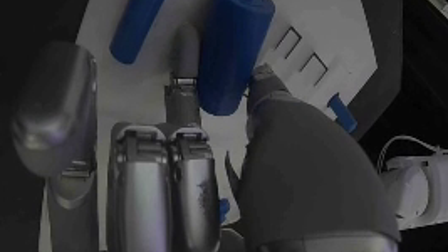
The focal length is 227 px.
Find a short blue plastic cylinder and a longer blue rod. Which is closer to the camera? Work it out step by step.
Short blue plastic cylinder: at (230, 41), depth ≈ 11.2 cm
Longer blue rod: at (148, 0), depth ≈ 9.0 cm
Depths: 9.0 < 11.2
Answer: longer blue rod
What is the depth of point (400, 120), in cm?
109.9
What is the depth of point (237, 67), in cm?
11.9
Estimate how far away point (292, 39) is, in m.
0.16
